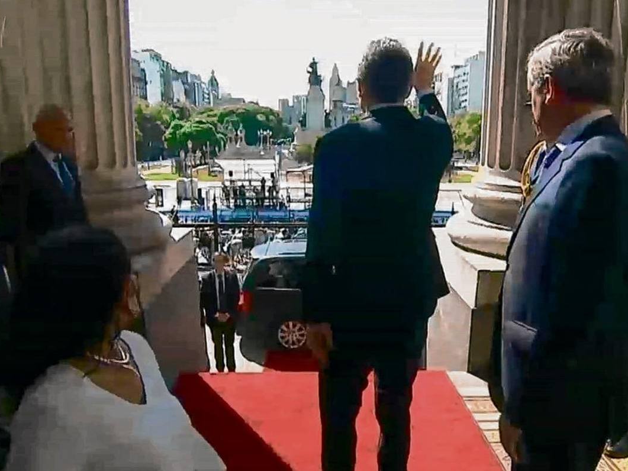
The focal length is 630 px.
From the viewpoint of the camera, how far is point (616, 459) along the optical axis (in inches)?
135

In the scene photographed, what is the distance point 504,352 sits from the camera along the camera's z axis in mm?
2162

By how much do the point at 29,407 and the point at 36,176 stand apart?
2.21 metres

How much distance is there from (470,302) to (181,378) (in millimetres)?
2167

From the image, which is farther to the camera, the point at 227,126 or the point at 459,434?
the point at 227,126

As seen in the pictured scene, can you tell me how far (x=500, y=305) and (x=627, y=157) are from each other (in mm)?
675

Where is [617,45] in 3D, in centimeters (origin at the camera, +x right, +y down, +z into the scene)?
(201, -126, 421)

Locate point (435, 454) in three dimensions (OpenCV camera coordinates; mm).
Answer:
(666, 1199, 3450)

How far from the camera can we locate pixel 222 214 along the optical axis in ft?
97.7

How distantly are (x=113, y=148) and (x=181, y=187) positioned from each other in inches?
1244

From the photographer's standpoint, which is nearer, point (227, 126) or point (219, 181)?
point (219, 181)

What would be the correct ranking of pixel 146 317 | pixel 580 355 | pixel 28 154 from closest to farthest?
pixel 580 355, pixel 28 154, pixel 146 317

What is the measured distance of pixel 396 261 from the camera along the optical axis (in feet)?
8.48

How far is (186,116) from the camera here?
68.5m

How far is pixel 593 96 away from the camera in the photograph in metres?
1.98

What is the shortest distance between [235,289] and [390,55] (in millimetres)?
5293

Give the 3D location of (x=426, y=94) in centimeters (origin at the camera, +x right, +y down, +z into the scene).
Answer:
(51, -65, 289)

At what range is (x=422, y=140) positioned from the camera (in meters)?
2.54

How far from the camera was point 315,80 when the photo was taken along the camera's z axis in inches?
1564

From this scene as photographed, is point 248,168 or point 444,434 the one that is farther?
point 248,168

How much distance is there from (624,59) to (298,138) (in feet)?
133

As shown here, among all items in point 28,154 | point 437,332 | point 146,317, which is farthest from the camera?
point 437,332

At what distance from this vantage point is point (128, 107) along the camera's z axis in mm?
4526
